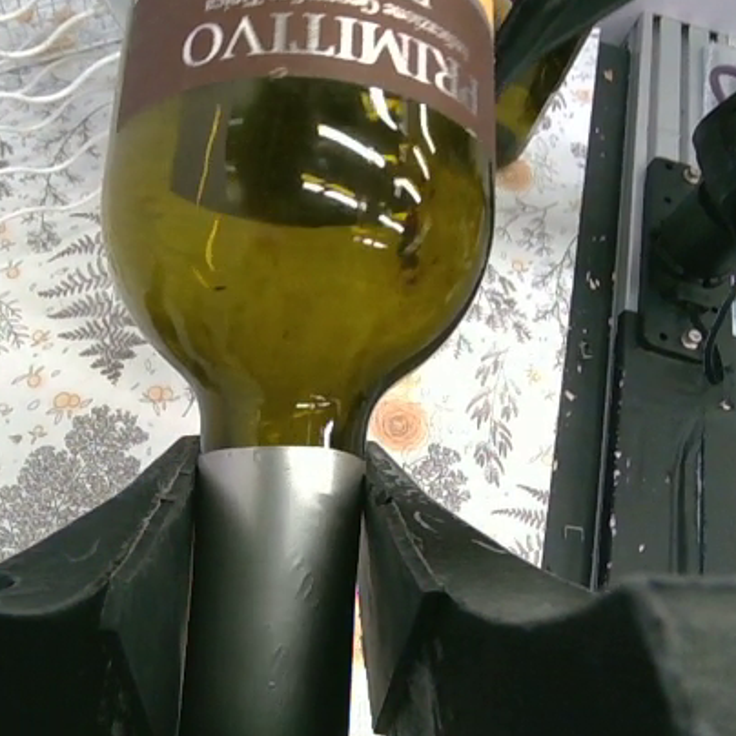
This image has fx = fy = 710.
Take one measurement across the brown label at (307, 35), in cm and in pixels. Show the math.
Physical size ≈ 6.6 cm
Edges: (129, 25), (490, 46)
Size in pixels = √((490 − 129)² + (46 − 25)²) = 362 px
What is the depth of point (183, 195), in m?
0.115
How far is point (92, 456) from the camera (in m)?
0.449
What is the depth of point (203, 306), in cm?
11.7
